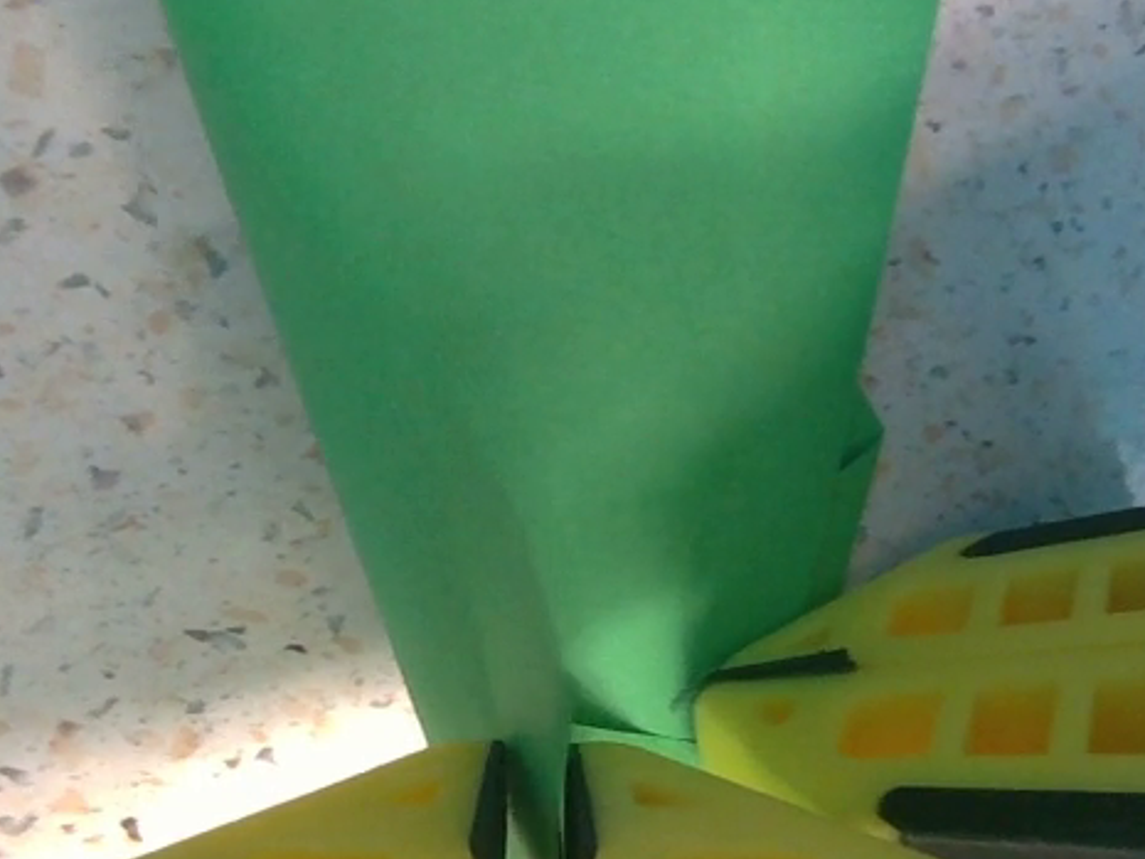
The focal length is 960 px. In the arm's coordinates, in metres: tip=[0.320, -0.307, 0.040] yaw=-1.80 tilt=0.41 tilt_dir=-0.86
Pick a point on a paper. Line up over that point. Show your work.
Paper: pixel (572, 291)
Where the gripper would land: (523, 766)
Gap right in the image: about 0.009 m
Gap up in the image: about 0.047 m
Image right, in the arm's axes = (cos(yaw), sin(yaw)) = (cos(-1.80), sin(-1.80)) = (-0.227, -0.974)
Image up, in the arm's axes = (-sin(yaw), cos(yaw)) = (0.974, -0.227)
Move = gap right * image right + gap up * image up = 0.009 * (-0.227, -0.974) + 0.047 * (0.974, -0.227) = (0.044, -0.019) m
New position = tip + move = (0.320, -0.307) + (0.044, -0.019) = (0.364, -0.326) m
Distance to move = sqrt(0.044^2 + (-0.019)^2) = 0.048 m
Lined up already (within 0.02 m)? 0.048 >= 0.02, so no
